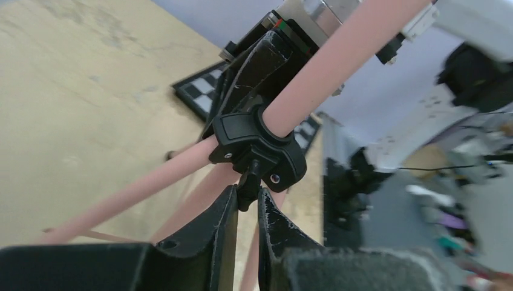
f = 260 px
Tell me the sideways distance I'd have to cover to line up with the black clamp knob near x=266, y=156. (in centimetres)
Measured sideways from the fingers, the position of the black clamp knob near x=266, y=156 is 1.2 centimetres right.

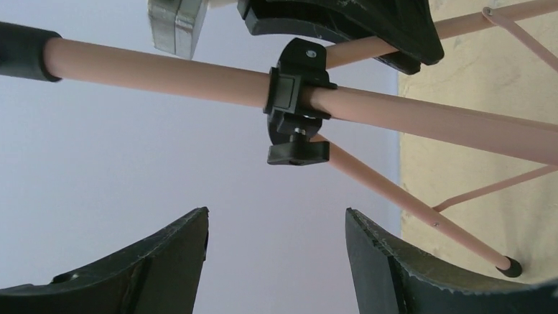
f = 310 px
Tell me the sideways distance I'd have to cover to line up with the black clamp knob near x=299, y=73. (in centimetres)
Measured sideways from the fingers, the position of the black clamp knob near x=299, y=73 is 1.2 centimetres right.

